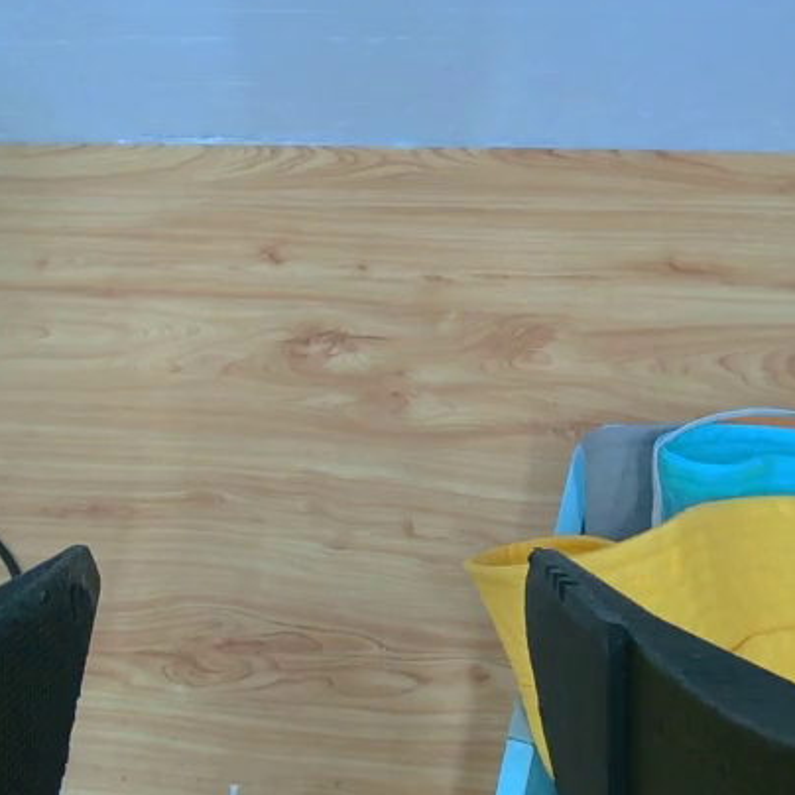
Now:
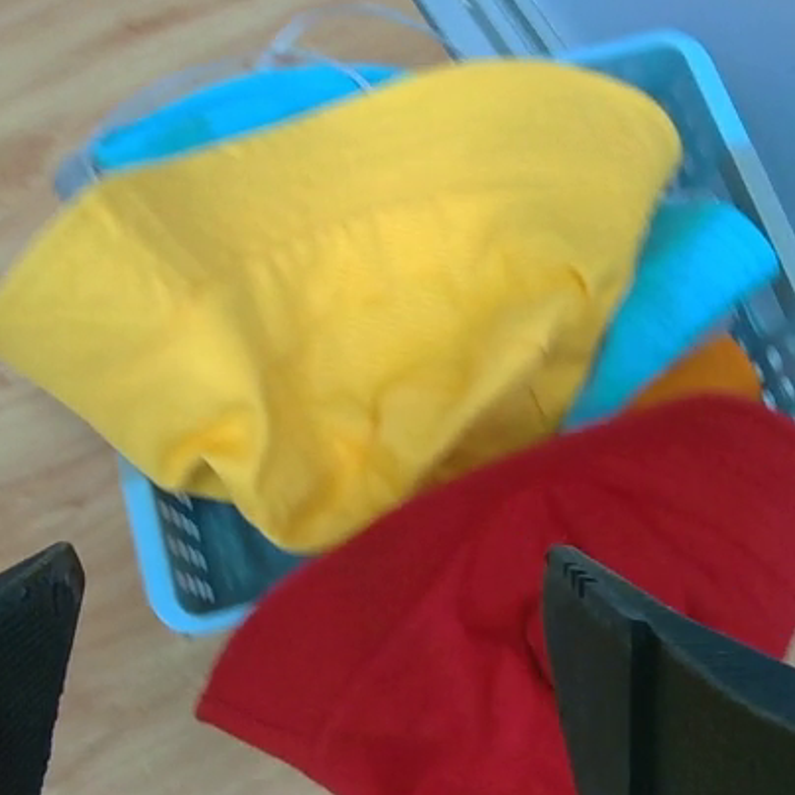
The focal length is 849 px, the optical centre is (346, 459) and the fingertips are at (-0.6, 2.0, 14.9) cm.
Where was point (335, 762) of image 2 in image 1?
out of view
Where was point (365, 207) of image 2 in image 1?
out of view
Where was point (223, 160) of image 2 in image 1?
[772, 513]
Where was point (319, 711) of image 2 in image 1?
out of view
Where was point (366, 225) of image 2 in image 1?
out of view
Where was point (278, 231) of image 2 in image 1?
out of view
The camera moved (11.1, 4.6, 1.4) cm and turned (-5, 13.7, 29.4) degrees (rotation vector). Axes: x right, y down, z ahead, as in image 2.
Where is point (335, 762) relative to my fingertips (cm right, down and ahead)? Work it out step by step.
In image 1: out of view, so can't triangulate
Depth by eye: about 33.4 cm
Right of the camera = (x - centre x) * depth / focal length = (335 - 346) * 33.4 / 849 = -0.4 cm
Down from the camera = (y - centre y) * depth / focal length = (762 - 459) * 33.4 / 849 = 11.9 cm
Offset = (right, down, depth) - fingertips = (-0.4, 11.9, 33.4) - (-0.6, 2.0, 14.9) = (0.2, 9.9, 18.5) cm
Between the fingers? no
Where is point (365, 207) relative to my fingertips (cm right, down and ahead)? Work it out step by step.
In image 1: out of view, so can't triangulate
Depth by eye: about 32.8 cm
Right of the camera = (x - centre x) * depth / focal length = (365 - 346) * 32.8 / 849 = 0.7 cm
Down from the camera = (y - centre y) * depth / focal length = (207 - 459) * 32.8 / 849 = -9.7 cm
Offset = (right, down, depth) - fingertips = (0.7, -9.7, 32.8) - (-0.6, 2.0, 14.9) = (1.3, -11.7, 17.9) cm
Between the fingers? no
